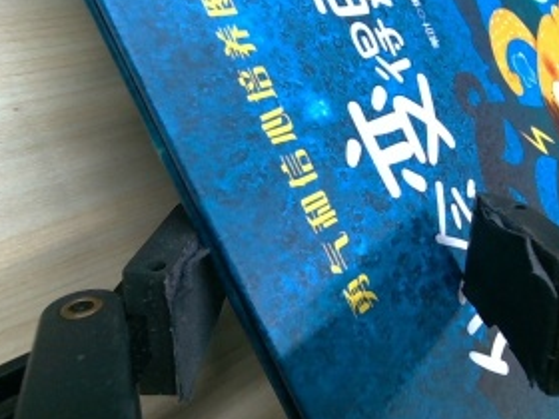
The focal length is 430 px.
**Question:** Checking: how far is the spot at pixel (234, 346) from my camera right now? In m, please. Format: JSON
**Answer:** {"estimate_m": 0.131}

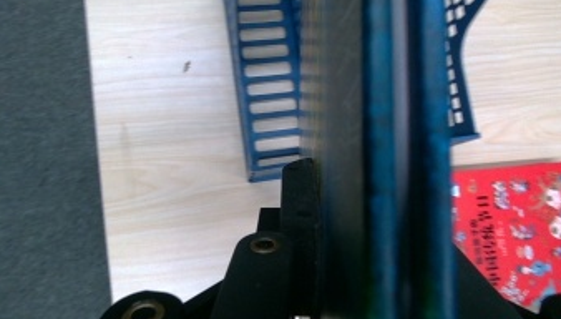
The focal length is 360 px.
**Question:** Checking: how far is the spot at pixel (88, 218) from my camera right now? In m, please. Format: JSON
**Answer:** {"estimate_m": 0.986}

